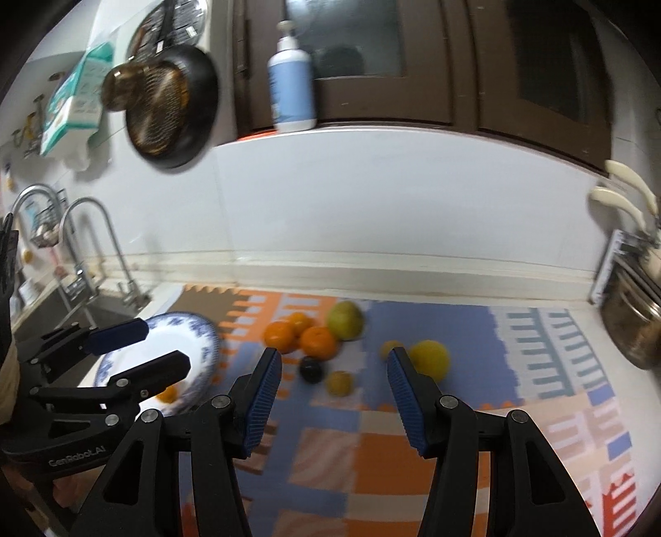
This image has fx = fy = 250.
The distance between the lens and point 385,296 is 388 millimeters.
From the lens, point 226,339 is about 324 millimeters away.
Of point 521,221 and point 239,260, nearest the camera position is point 521,221.
